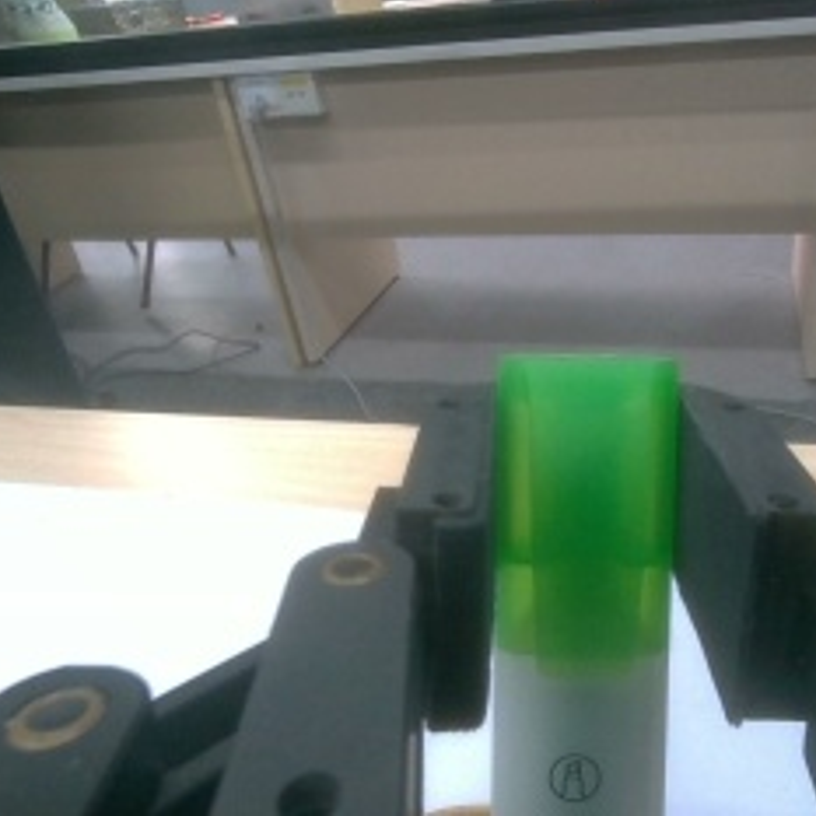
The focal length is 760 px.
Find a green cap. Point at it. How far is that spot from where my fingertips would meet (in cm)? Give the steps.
Where the fingertips would meet: at (577, 454), depth ≈ 11.2 cm
Green cap: at (586, 408), depth ≈ 9.2 cm
Ahead = object depth - fingertip depth = 9.2 - 11.2 = -2.0 cm
Right of the fingertips ≈ 0.0 cm
Down from the fingertips ≈ -0.7 cm
Distance = √(ahead² + right² + down²) = √((-2.0)² + 0.0² + (-0.7)²) = 2.1 cm
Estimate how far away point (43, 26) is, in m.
1.650
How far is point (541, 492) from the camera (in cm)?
9.3
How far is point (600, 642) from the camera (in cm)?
9.4
